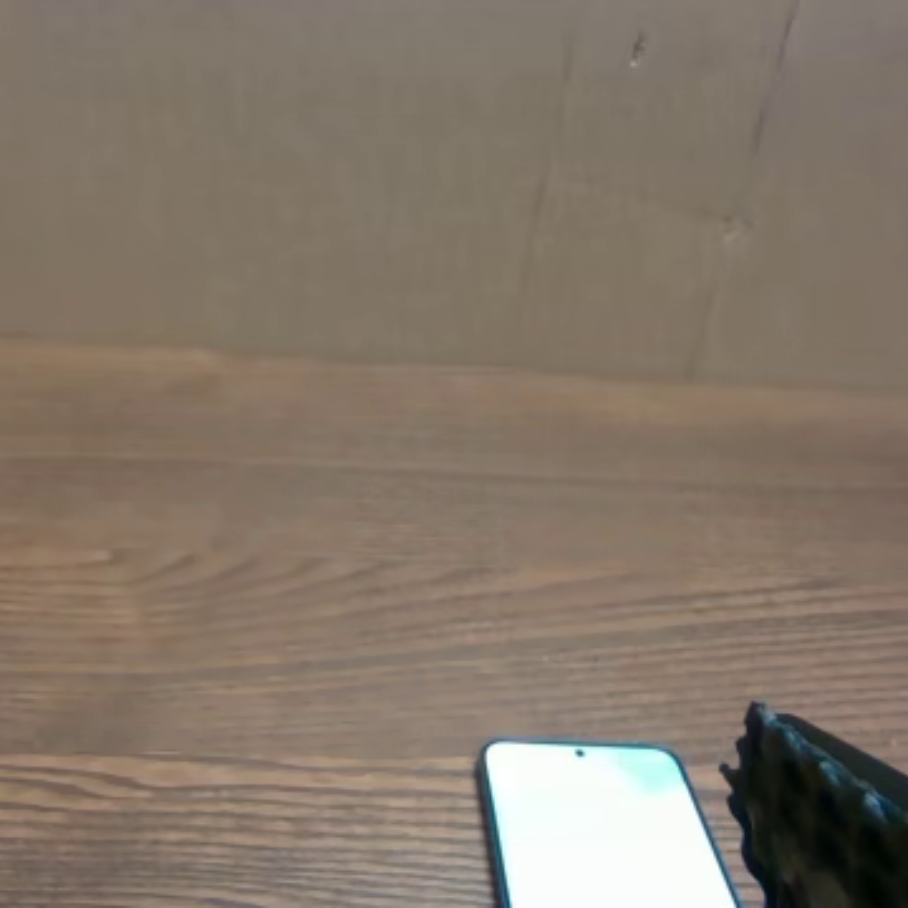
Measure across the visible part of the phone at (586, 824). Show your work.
Physical span ~ 7.7 cm
Edges: (488, 824), (704, 824)
Apparent span = 704 - 488 = 216 px
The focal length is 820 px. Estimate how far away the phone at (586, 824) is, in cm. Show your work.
Distance = focal length * physical span / apparent span = 820 * 7.7 / 216 = 29.2 cm
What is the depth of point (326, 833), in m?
0.28
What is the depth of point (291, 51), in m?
0.53
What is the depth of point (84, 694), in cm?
31.8
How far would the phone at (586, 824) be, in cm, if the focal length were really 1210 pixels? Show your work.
Distance = focal length * physical span / apparent span = 1210 * 7.7 / 216 = 43.1 cm
